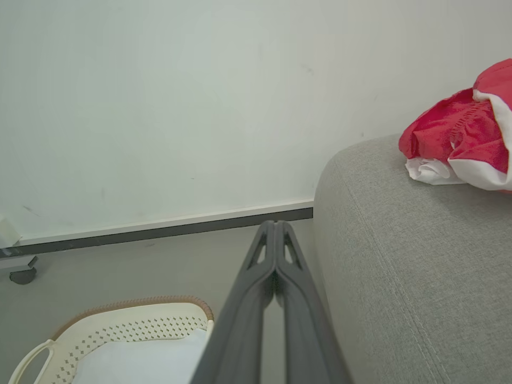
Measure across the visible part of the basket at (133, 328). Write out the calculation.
True size ≈ 30.2 cm
Edge pixels: (16, 367), (207, 305)
Size in pixels = √((207 − 16)² + (367 − 305)²) = 201 px
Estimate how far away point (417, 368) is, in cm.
18.9
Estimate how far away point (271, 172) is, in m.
0.750
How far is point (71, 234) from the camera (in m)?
0.850
